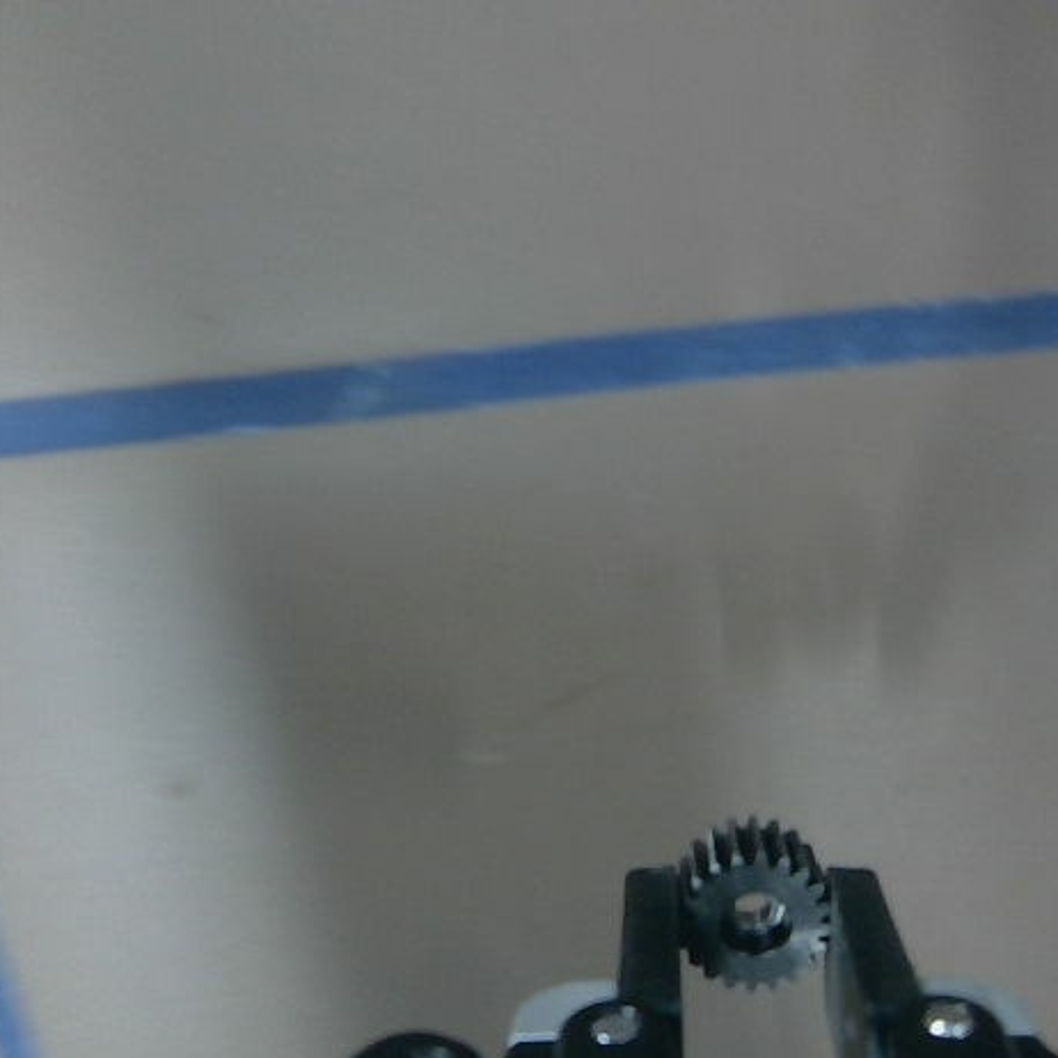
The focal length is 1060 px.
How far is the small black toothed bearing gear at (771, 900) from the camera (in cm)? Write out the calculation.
Real span ≈ 2.0 cm
Edges: (684, 906), (828, 897)
Span in the image = √((828 − 684)² + (906 − 897)²) = 144 px
Distance from the camera = focal length × real span / span in the image = 1060 × 2.0 / 144 = 14.7 cm
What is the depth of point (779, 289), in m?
0.187
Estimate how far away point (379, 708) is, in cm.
20.7
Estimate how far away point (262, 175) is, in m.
0.180
